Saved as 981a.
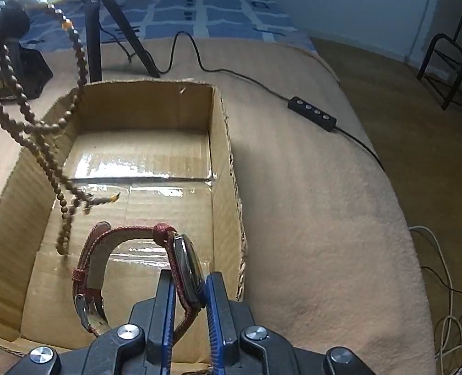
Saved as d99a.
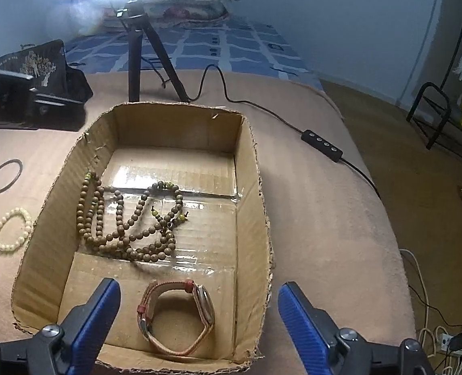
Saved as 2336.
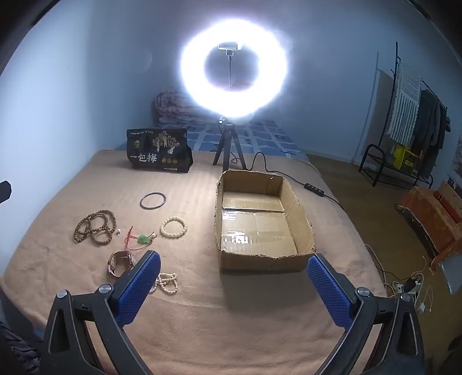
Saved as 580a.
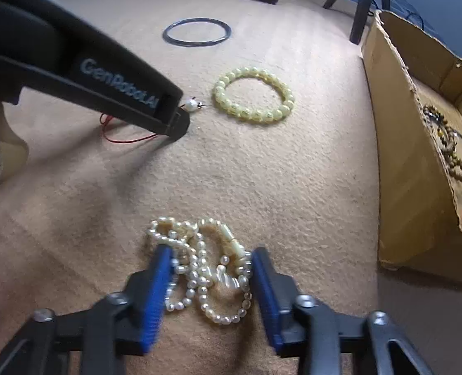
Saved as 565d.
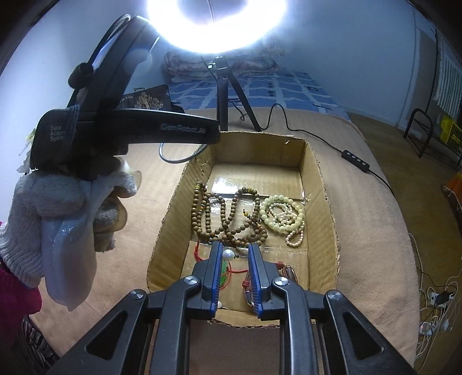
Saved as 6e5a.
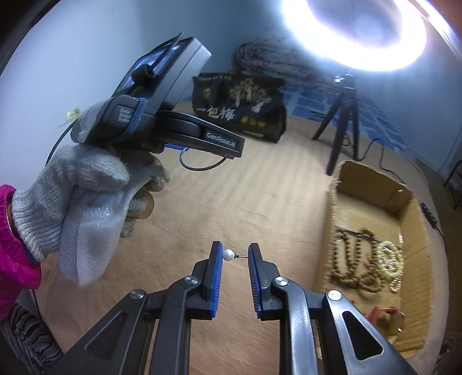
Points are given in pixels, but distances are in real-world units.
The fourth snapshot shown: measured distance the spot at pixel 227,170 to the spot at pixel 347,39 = 27 centimeters
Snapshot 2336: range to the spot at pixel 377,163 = 184 centimeters
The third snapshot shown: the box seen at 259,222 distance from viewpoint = 40 centimeters
